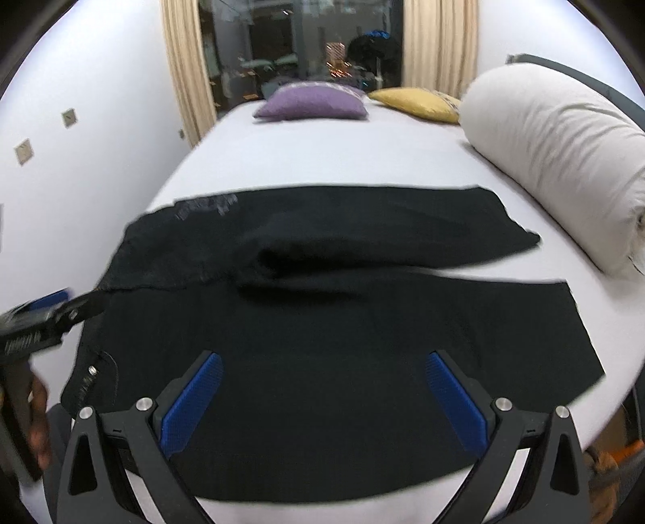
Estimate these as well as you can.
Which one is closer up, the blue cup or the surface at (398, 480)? Blue cup not visible.
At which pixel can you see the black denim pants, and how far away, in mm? (331, 343), 247 millimetres
